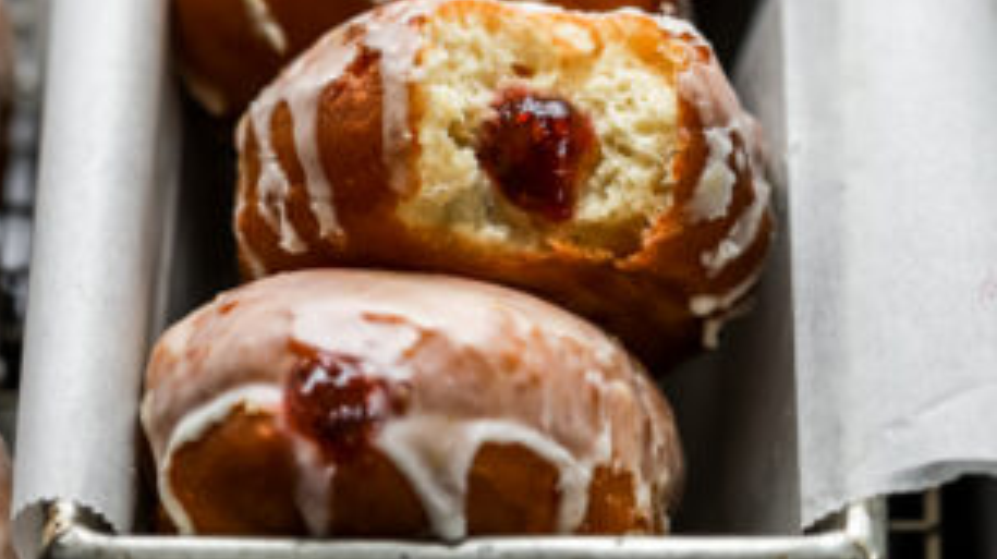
gripper aperture needed for the red jam filling seen at (x=534, y=152)? In cm, please. Tell me briefly. Answer: Measured across, the red jam filling seen at (x=534, y=152) comes to 1.7cm.
What's the biggest dimension of the golden brown doughnut crust seen at (x=400, y=416)? In cm, please. Tell me briefly. Answer: In real life, the golden brown doughnut crust seen at (x=400, y=416) is about 7.8cm long.
What distance is the red jam filling seen at (x=534, y=152) from the camera at? In cm, please. Tell me briefly. Answer: Along the camera's viewing axis, the red jam filling seen at (x=534, y=152) is 52.6cm out.
